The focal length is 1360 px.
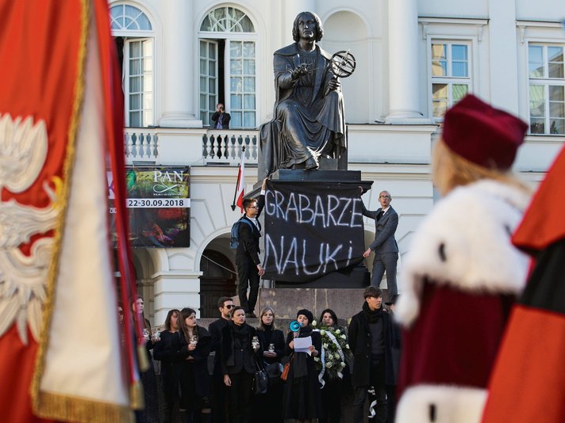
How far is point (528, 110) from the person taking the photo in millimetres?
37311

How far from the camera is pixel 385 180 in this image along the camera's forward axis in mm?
35123

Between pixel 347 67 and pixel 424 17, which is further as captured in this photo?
pixel 424 17

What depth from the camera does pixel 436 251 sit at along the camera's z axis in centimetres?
425

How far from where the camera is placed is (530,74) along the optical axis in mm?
37567

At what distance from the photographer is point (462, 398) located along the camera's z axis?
167 inches

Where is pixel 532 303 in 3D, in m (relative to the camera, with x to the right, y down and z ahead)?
(0.56, 0.21, 3.09)

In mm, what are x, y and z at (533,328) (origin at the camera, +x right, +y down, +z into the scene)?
(565, 263, 3067)

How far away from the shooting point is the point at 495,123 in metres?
4.46

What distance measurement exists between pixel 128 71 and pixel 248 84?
3196mm

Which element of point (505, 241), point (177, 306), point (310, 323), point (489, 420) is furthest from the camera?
point (177, 306)

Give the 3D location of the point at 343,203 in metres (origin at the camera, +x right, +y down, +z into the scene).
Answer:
(0.75, -0.09, 16.56)

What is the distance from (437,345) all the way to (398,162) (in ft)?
102

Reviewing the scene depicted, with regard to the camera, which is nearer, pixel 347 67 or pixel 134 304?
pixel 134 304

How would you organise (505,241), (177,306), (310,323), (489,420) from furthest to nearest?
(177,306), (310,323), (505,241), (489,420)

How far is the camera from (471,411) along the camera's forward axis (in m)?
4.24

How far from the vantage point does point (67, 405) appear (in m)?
4.64

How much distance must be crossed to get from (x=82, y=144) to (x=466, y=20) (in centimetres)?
3317

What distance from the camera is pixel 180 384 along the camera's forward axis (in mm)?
14250

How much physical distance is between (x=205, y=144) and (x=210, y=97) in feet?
7.94

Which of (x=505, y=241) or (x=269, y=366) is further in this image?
(x=269, y=366)

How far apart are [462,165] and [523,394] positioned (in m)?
1.53

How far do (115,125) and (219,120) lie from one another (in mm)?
30059
